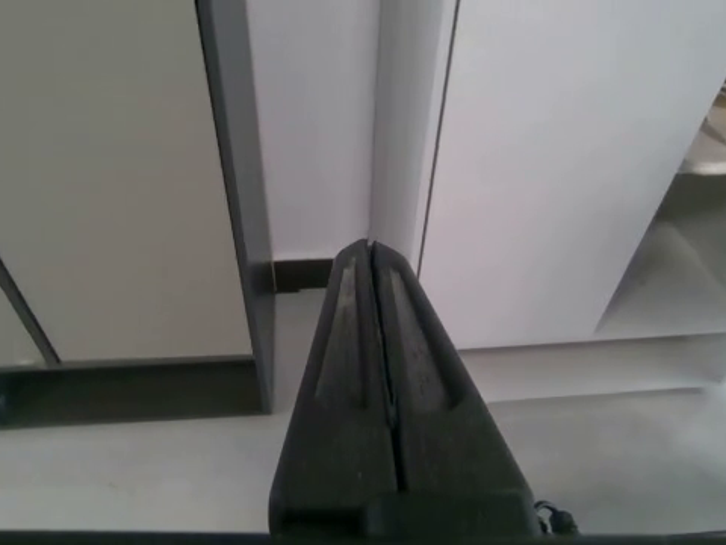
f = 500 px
In this image, which is closer: point [694, 226] or point [592, 229]?
1. point [694, 226] 2. point [592, 229]
2
Which is further off, point [587, 168] or the floor at pixel [150, 470]?
1. point [587, 168] 2. the floor at pixel [150, 470]
2
What's the depth of point [136, 256] in this frame?
1. 31 cm 2. 48 cm
2
